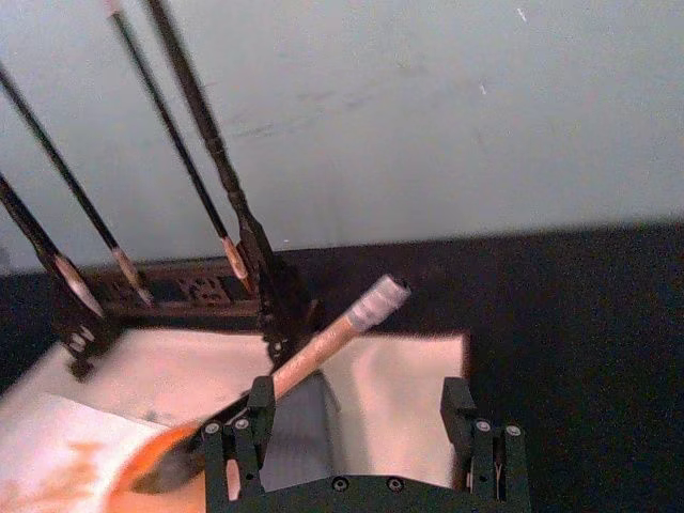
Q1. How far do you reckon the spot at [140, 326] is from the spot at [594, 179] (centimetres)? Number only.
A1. 51.5

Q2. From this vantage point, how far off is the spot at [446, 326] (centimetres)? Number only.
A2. 36.7

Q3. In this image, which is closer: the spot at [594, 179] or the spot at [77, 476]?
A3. spot at [77, 476]

